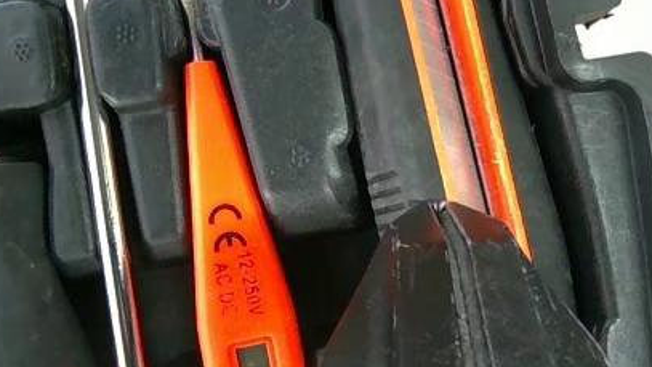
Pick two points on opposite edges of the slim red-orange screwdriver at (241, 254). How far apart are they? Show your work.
Real size ≈ 1.4 cm
Endpoints: (194, 263), (276, 249)
Size in pixels = √((276 − 194)² + (263 − 249)²) = 83 px
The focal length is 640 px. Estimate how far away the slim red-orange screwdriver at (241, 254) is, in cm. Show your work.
Depth = focal length × real size / size in pixels = 640 × 1.4 / 83 = 10.8 cm
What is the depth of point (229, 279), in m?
0.110
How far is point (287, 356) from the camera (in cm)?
11.0
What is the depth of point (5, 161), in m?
0.110
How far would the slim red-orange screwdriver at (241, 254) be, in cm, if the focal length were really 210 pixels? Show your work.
Depth = focal length × real size / size in pixels = 210 × 1.4 / 83 = 3.5 cm
